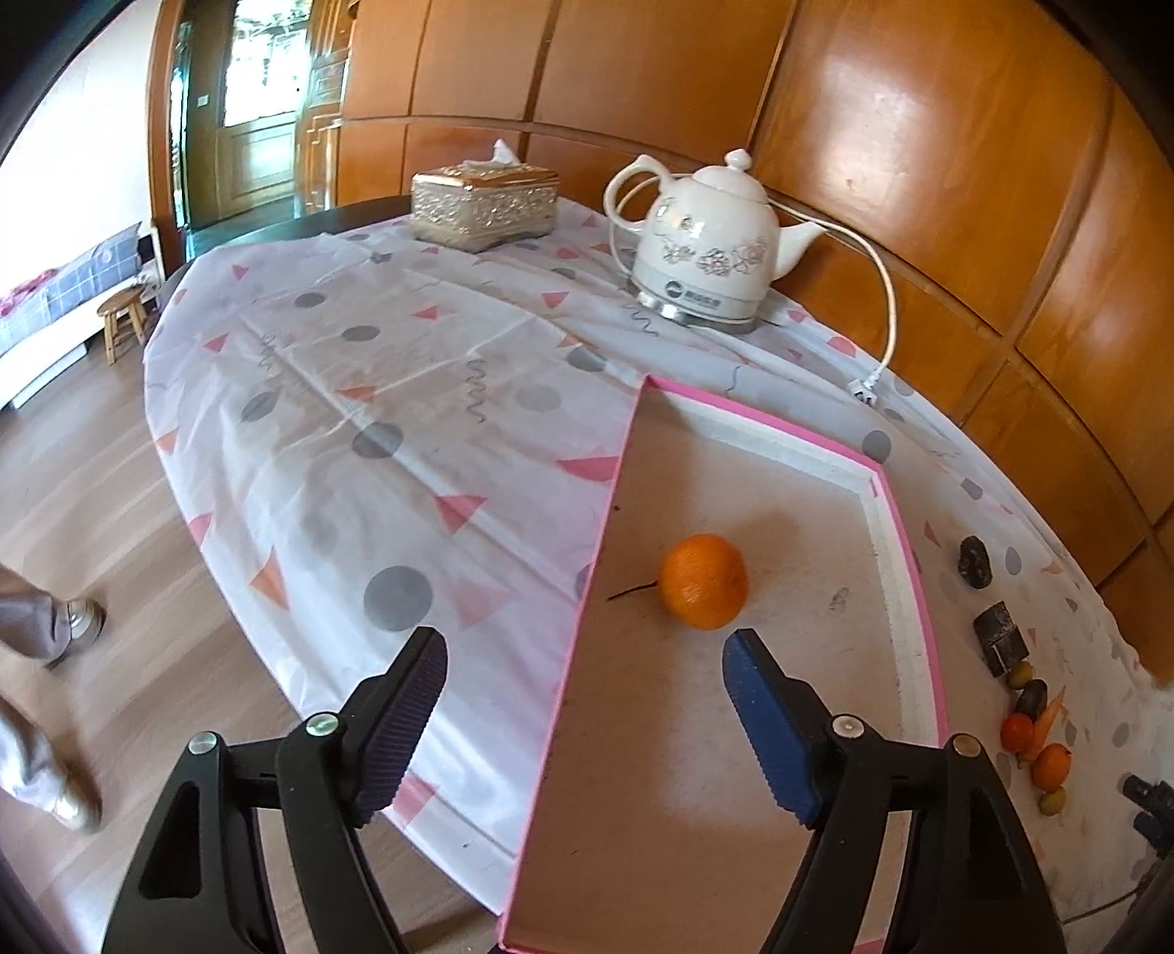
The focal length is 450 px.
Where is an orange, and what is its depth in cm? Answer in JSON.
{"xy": [704, 592], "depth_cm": 16.9}
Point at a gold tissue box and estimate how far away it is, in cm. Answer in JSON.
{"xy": [483, 199], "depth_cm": 40.7}
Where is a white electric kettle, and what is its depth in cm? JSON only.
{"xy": [704, 241], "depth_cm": 35.3}
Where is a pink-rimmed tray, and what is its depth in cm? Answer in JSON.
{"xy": [913, 602], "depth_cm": 19.9}
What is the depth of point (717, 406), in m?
0.274
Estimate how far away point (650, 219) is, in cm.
38.2
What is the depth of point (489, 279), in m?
0.395
